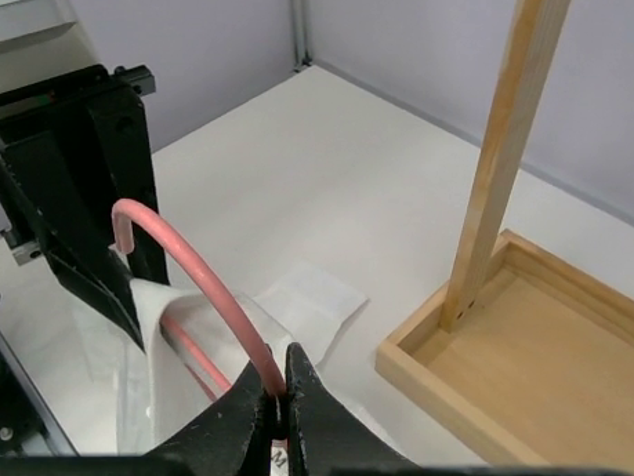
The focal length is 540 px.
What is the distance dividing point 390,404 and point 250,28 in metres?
0.728

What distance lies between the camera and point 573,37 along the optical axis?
27.85 inches

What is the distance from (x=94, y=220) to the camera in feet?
0.776

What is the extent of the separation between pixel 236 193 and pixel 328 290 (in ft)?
0.760

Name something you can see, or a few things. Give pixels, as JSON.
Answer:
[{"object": "thin pink wire hanger", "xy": [196, 268]}]

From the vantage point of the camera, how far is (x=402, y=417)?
561 millimetres

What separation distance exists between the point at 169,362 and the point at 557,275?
544 mm

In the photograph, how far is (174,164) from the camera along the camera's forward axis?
0.871m

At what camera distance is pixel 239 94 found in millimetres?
1056

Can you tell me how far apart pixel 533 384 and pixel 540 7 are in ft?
1.269

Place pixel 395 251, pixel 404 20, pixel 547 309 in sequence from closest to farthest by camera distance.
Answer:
1. pixel 547 309
2. pixel 395 251
3. pixel 404 20

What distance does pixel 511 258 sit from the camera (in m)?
0.671

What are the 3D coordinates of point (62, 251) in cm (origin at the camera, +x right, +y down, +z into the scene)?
(-12.1, 0.7, 25.2)

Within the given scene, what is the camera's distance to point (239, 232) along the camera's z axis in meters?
0.760

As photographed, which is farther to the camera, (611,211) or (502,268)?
(611,211)

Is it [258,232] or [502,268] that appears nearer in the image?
[502,268]

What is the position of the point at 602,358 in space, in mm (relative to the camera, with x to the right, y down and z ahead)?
(315, 133, 597)

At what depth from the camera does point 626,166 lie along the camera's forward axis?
73.8 cm
